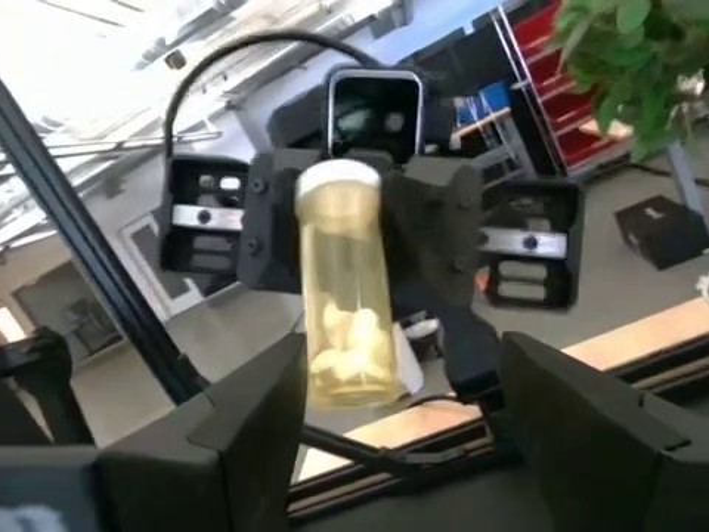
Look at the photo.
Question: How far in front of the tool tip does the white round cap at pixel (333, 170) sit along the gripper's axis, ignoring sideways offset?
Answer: ~39mm.

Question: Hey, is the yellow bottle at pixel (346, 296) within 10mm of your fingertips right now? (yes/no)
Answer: No.

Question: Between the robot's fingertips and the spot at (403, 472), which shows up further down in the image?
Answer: The spot at (403, 472).

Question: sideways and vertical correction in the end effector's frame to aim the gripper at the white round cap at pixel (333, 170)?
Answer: Left by 17mm, up by 34mm.

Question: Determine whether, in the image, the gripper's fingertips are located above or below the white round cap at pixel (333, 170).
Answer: Below.

